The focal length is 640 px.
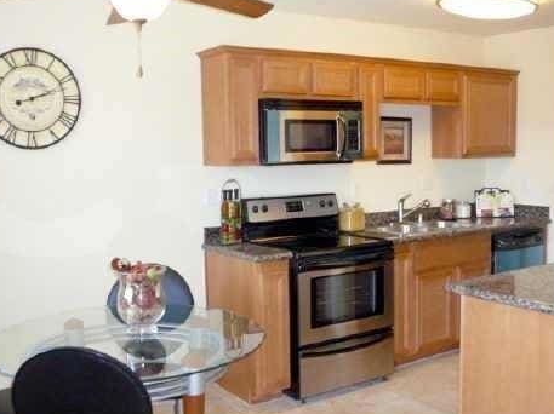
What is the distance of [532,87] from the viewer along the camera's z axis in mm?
5140

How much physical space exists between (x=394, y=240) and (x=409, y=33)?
1.78 m

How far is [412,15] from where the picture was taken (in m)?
4.45

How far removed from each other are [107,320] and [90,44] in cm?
162

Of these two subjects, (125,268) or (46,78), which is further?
(46,78)

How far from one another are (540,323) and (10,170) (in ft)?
8.86

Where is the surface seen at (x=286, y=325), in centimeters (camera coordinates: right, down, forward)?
(6, 69, 372)

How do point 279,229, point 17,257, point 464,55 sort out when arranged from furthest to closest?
point 464,55
point 279,229
point 17,257

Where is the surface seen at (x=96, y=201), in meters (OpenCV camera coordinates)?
(-1.04, -0.03, 3.69)

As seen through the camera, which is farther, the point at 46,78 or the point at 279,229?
the point at 279,229

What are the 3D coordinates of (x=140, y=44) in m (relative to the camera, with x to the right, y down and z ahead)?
(-0.77, -0.92, 3.65)

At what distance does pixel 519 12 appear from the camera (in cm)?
382

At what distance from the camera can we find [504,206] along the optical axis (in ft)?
17.2

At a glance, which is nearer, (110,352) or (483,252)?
(110,352)

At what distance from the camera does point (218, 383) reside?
4037 millimetres

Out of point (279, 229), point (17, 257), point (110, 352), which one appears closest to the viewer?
point (110, 352)

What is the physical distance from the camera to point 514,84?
5180 millimetres

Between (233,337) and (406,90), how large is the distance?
8.41 feet

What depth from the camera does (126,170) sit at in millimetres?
3780

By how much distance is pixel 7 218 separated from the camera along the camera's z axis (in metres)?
3.44

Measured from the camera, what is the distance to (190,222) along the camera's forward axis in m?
4.02

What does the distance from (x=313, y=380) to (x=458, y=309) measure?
1.39 m

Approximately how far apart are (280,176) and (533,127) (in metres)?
2.24
